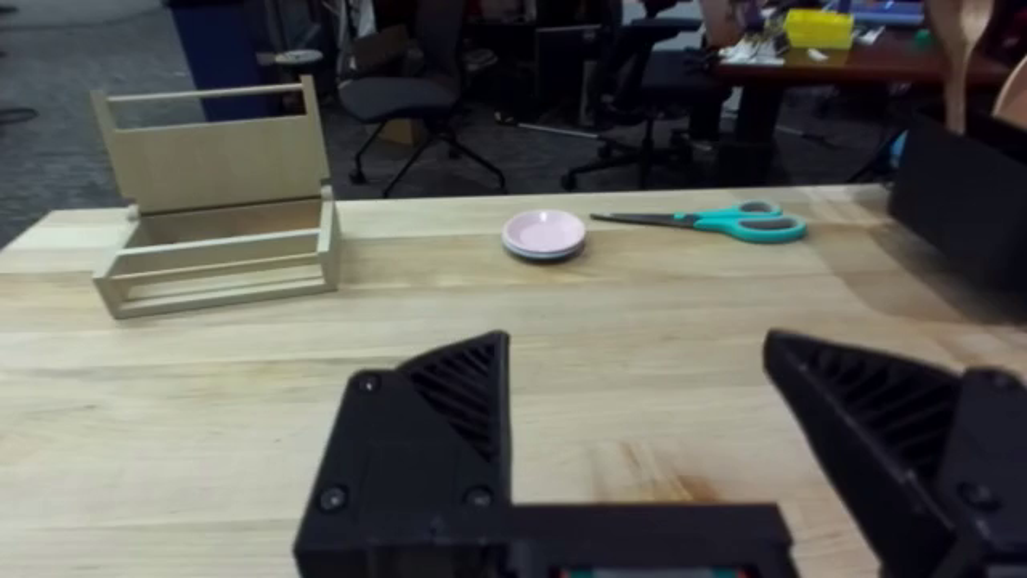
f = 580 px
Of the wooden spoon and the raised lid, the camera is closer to the wooden spoon.
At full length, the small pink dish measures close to 3.1 in.
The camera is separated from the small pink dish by 22.4 in.
